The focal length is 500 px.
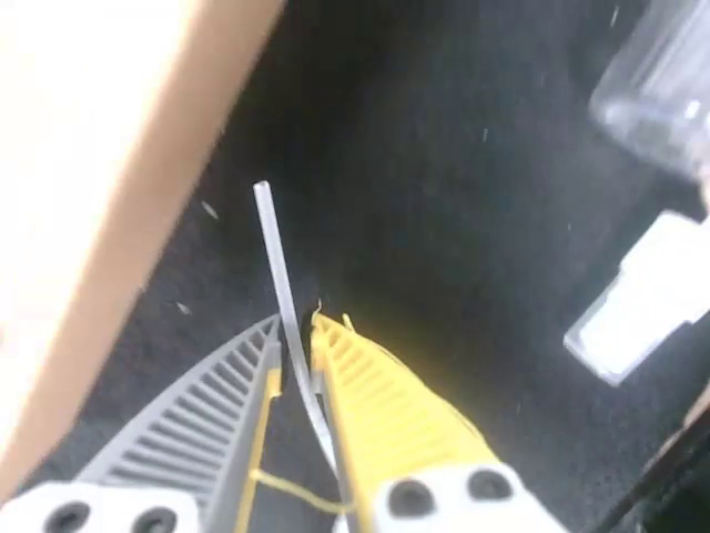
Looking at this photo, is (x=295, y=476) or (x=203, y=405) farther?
(x=295, y=476)

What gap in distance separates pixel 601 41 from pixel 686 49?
0.022m

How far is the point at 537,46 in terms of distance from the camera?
135 mm

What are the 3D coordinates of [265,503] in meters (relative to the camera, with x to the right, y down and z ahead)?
(-0.025, 0.078, 0.161)

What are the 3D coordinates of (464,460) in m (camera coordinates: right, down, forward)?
(0.020, 0.034, 0.085)

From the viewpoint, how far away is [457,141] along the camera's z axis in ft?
0.461

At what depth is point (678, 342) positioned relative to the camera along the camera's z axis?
14.5 cm

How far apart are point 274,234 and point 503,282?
0.221 feet

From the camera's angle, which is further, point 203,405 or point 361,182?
point 361,182

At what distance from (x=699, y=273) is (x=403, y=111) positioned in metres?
0.092

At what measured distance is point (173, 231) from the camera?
0.488 ft

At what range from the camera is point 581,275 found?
0.473 feet

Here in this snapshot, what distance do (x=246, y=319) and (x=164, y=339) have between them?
26mm

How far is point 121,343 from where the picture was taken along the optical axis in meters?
0.156

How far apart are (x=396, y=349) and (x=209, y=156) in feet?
0.258

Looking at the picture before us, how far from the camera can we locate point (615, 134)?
137 millimetres

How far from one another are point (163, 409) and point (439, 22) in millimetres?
116

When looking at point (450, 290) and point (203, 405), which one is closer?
point (203, 405)

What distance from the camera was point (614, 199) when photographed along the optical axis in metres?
0.140

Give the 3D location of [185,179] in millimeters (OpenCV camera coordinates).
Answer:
(-42, -21, 133)

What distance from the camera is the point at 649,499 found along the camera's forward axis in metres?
0.153
